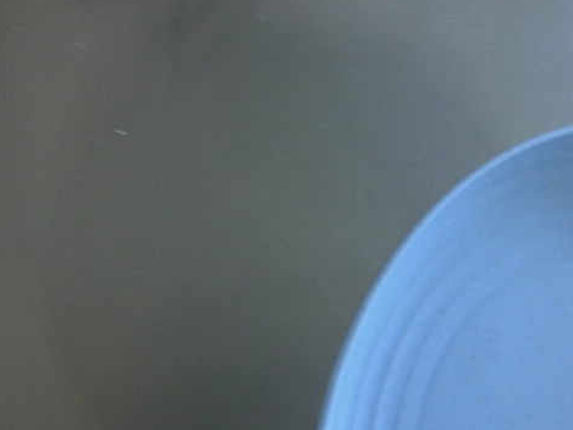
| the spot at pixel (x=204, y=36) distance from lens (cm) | 26 |
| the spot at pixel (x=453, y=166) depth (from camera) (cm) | 29 |
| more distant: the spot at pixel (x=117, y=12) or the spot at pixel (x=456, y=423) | spot at pixel (x=117, y=12) |
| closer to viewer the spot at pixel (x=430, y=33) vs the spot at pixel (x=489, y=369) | spot at pixel (x=489, y=369) |
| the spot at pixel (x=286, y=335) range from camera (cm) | 27 |
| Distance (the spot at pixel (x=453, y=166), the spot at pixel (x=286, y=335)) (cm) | 12 |
